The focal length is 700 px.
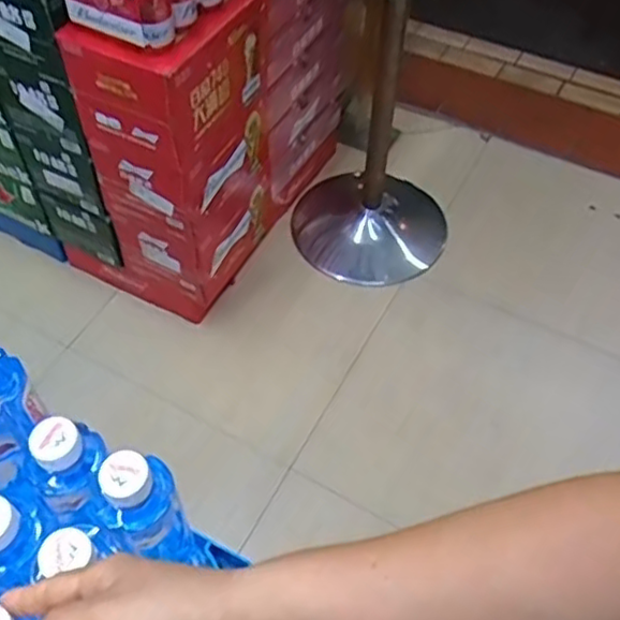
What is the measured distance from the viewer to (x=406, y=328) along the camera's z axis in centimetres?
173.8

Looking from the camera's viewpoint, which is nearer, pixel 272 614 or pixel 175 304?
pixel 272 614

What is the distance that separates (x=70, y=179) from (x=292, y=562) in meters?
1.24

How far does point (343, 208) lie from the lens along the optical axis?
1.97m

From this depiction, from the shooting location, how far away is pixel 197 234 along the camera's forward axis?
136.9 cm

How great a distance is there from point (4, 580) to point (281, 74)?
1244 millimetres

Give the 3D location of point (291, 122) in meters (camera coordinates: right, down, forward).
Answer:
(-0.044, -0.439, 1.628)

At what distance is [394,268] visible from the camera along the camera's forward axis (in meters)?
1.96

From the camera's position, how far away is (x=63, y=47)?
1119 millimetres

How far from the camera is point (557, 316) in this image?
5.577ft

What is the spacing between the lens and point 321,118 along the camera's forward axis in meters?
1.80

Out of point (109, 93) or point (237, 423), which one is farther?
point (237, 423)

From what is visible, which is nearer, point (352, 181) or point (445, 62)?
point (352, 181)

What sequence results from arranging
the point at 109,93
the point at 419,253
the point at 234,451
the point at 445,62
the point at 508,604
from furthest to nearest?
the point at 445,62, the point at 419,253, the point at 234,451, the point at 109,93, the point at 508,604

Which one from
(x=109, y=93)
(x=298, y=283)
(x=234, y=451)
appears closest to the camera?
(x=109, y=93)

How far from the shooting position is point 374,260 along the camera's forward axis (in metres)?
1.86

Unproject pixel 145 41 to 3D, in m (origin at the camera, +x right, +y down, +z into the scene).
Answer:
(-0.251, -0.410, 1.042)

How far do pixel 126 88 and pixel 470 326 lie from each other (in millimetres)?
936

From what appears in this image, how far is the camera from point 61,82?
1.19 m

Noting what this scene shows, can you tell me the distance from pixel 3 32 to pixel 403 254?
1.15m

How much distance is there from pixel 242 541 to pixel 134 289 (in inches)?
24.69

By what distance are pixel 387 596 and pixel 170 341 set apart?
4.312 ft

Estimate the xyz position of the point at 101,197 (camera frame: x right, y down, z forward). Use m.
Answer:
(-0.431, -0.232, 1.415)
